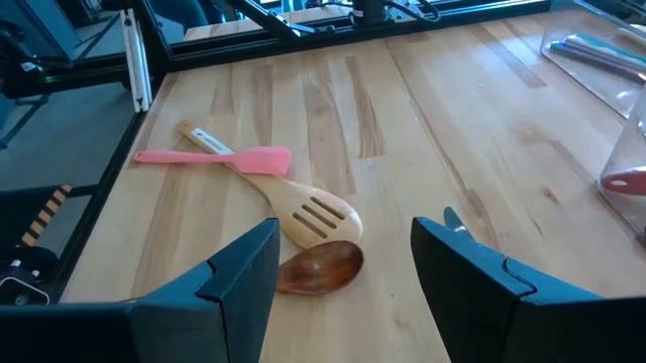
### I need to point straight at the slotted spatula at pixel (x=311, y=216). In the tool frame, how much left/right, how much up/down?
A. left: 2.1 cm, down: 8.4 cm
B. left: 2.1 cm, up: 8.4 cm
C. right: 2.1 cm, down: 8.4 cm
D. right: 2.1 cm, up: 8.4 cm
A. left: 2.1 cm, down: 8.4 cm

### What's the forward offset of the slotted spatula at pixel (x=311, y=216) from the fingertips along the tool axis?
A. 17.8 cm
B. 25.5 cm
A. 17.8 cm

